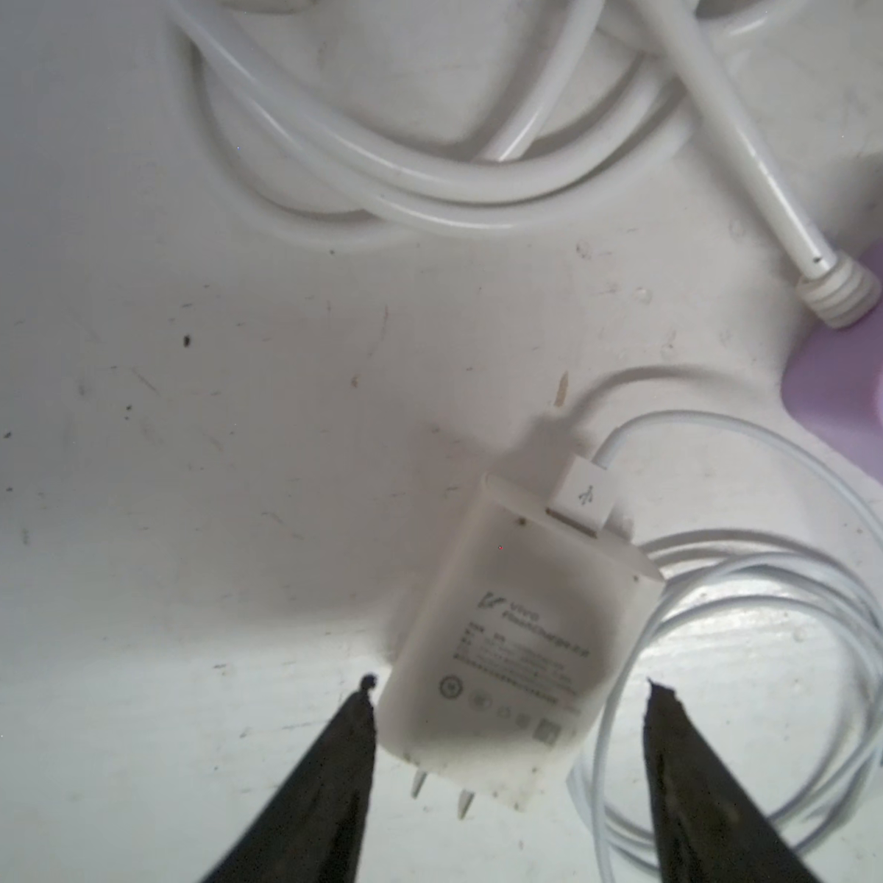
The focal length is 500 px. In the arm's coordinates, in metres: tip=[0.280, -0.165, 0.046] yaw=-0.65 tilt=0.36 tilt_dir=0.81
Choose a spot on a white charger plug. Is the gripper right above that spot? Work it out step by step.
White charger plug: at (520, 635)
Where the gripper would land: (499, 679)
Offset right in the picture: about 0.005 m
Offset up in the picture: about 0.009 m
Picture right, in the arm's axes = (cos(yaw), sin(yaw)) = (cos(-0.65), sin(-0.65)) = (0.796, -0.605)
Picture up, in the arm's axes = (-sin(yaw), cos(yaw)) = (0.605, 0.796)
Move = offset right * picture right + offset up * picture up = 0.005 * (0.796, -0.605) + 0.009 * (0.605, 0.796) = (0.009, 0.004) m
New position = tip + move = (0.280, -0.165) + (0.009, 0.004) = (0.289, -0.161) m
Distance to move = sqrt(0.009^2 + 0.004^2) = 0.010 m
Lined up (within 0.02 m)? 0.010 < 0.02, so yes
